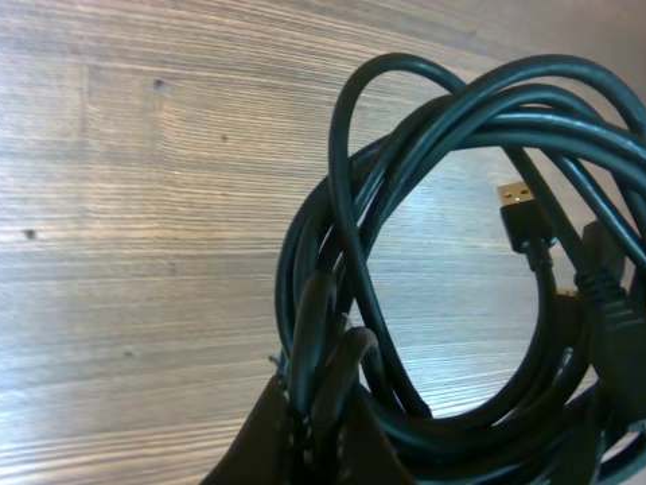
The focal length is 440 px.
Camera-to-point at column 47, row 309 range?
approx. 0.244 m

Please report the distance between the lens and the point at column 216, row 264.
approx. 0.278 m

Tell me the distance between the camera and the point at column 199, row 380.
approx. 0.294 m

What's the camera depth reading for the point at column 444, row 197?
approx. 0.342 m

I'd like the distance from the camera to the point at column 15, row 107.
approx. 0.215 m

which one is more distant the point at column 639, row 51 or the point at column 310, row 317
the point at column 639, row 51

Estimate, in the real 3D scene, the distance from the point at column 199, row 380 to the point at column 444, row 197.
approx. 0.225 m

